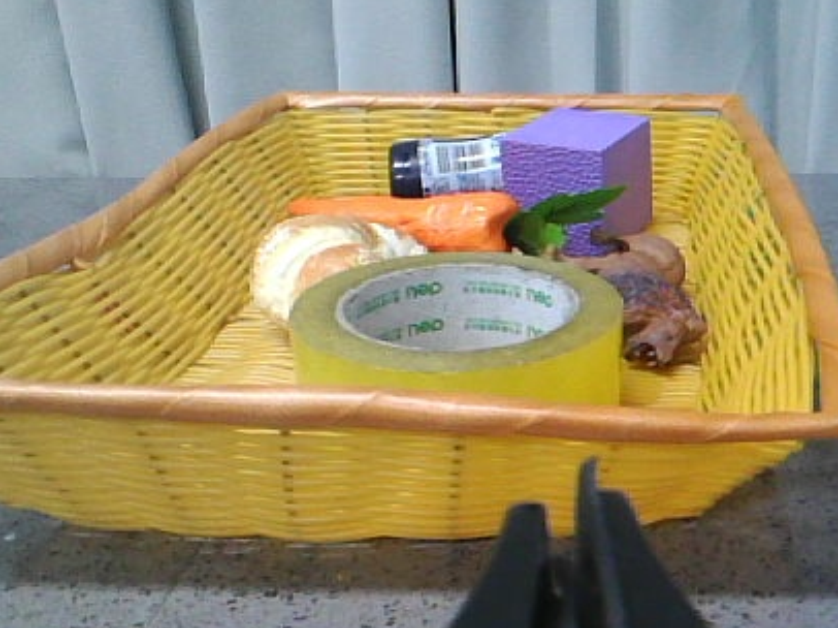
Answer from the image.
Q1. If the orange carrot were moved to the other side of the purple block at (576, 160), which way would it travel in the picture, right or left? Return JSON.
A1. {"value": "right"}

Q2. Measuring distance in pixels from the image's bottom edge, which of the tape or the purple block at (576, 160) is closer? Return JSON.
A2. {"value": "the tape"}

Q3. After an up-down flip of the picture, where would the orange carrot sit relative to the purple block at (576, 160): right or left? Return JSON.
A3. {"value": "left"}

